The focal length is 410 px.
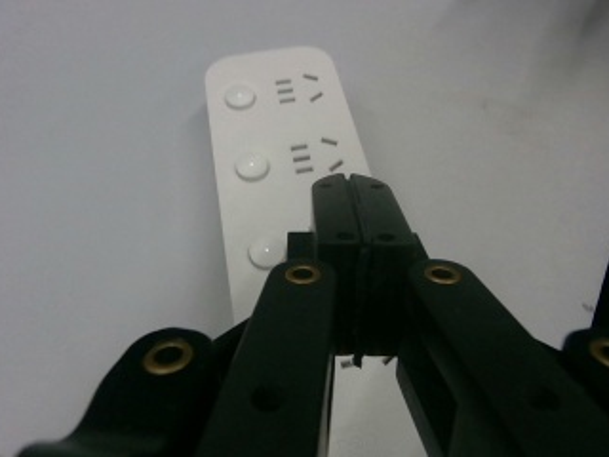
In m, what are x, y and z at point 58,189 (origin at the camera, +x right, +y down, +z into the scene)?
(-0.130, -0.021, 0.222)

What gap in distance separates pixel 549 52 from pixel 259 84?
19.5cm

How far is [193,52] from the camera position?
0.890ft

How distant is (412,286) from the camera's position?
7.5 cm

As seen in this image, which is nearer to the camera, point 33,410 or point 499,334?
point 499,334

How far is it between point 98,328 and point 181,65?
169 mm

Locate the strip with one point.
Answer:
[261, 122]

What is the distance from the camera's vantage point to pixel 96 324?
0.186m

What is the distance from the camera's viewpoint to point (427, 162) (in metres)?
0.223

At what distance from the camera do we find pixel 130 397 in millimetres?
54

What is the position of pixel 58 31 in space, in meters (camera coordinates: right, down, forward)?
(-0.168, -0.134, 0.285)

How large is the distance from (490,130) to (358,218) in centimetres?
17.4

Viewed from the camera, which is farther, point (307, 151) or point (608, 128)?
point (608, 128)

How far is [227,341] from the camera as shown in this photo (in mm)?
71

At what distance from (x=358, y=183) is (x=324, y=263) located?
0.146 ft

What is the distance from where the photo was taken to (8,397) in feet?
0.566

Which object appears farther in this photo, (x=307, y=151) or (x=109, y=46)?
(x=109, y=46)

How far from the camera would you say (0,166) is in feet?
0.756
